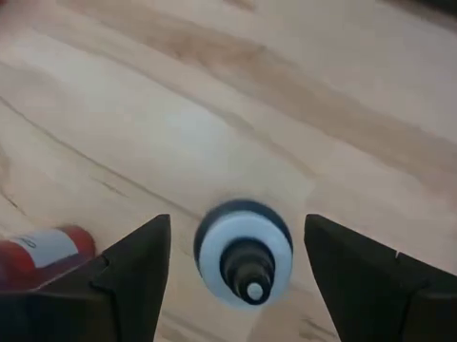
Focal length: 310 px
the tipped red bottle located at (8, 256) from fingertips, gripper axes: Left by 9.2 centimetres; down by 2.0 centimetres; forward by 0.8 centimetres.
